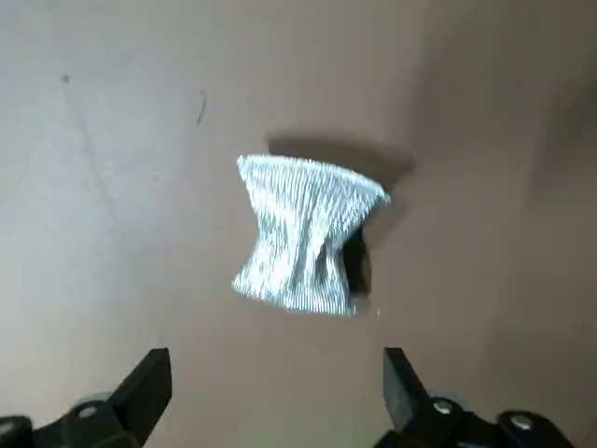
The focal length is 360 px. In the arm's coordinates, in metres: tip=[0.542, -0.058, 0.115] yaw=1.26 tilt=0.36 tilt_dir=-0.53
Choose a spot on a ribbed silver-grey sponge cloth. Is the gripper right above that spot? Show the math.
Ribbed silver-grey sponge cloth: at (303, 233)
Going straight down, the gripper lands at: (297, 251)
Error right in the picture: about 0.004 m
Error up in the picture: about 0.012 m
Picture right, in the arm's axes = (cos(yaw), sin(yaw)) = (cos(1.26), sin(1.26)) = (0.306, 0.952)
Picture up, in the arm's axes = (-sin(yaw), cos(yaw)) = (-0.952, 0.306)
Move = error right * picture right + error up * picture up = 0.004 * (0.306, 0.952) + 0.012 * (-0.952, 0.306) = (-0.010, 0.007) m
New position = tip + move = (0.542, -0.058) + (-0.010, 0.007) = (0.532, -0.051) m
Distance to move = sqrt((-0.010)^2 + 0.007^2) = 0.012 m
Lined up (within 0.02 m)? 0.012 < 0.02, so yes
